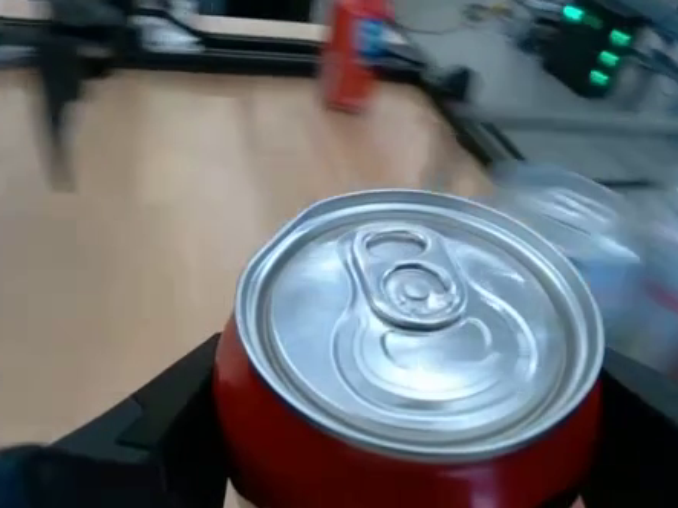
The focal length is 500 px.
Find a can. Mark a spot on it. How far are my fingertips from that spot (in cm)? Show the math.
Where the fingertips would meet: pixel (390, 359), depth ≈ 10.9 cm
Can: pixel (412, 349), depth ≈ 7.3 cm
Ahead = object depth - fingertip depth = 7.3 - 10.9 = -3.6 cm
Right of the fingertips ≈ 0.0 cm
Down from the fingertips ≈ -0.8 cm
Total distance = √(ahead² + right² + down²) = √((-3.6)² + 0.0² + (-0.8)²) = 3.7 cm
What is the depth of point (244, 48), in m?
0.597
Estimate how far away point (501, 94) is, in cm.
281.1
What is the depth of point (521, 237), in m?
0.090
